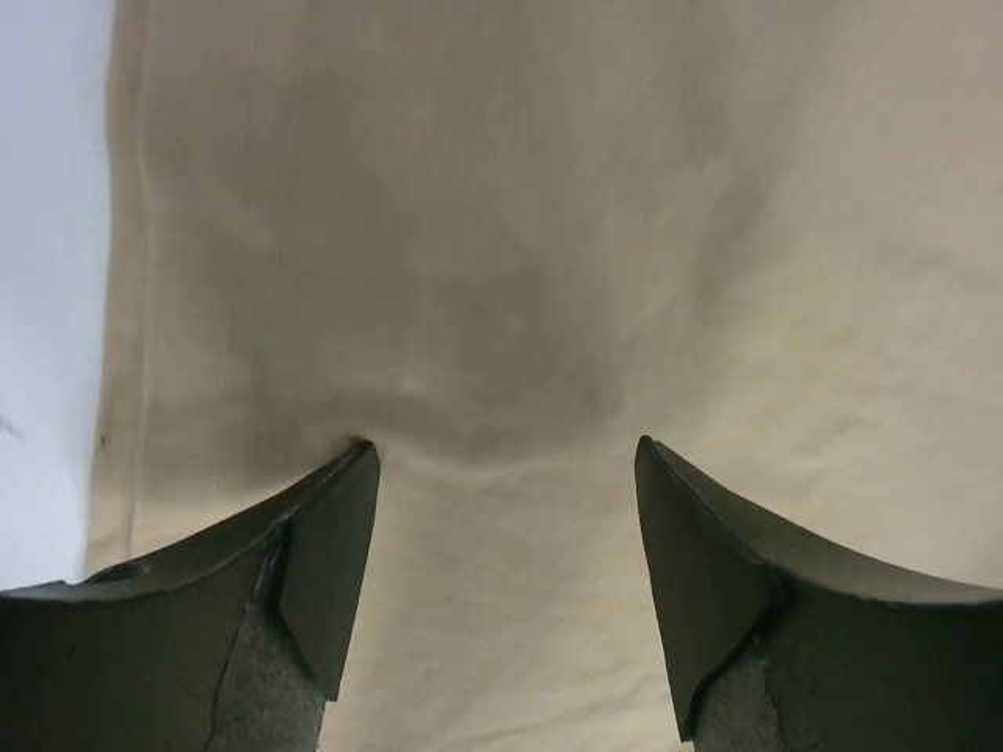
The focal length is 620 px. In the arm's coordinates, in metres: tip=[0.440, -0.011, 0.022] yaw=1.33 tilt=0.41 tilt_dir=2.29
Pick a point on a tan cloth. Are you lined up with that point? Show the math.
Tan cloth: at (503, 238)
Where the gripper would land: (493, 430)
Gap right in the image ≈ 0.003 m
Gap up in the image ≈ 0.051 m
Image right, in the arm's axes = (cos(yaw), sin(yaw)) = (cos(1.33), sin(1.33)) = (0.238, 0.971)
Image up, in the arm's axes = (-sin(yaw), cos(yaw)) = (-0.971, 0.238)
Move = gap right × image right + gap up × image up = 0.003 × (0.238, 0.971) + 0.051 × (-0.971, 0.238) = (-0.049, 0.015) m
New position = tip + move = (0.440, -0.011) + (-0.049, 0.015) = (0.391, 0.004) m
Length of the move = √((-0.049)² + 0.015²) = 0.051 m
Lined up (within 0.02 m)? 0.051 ≥ 0.02, so no
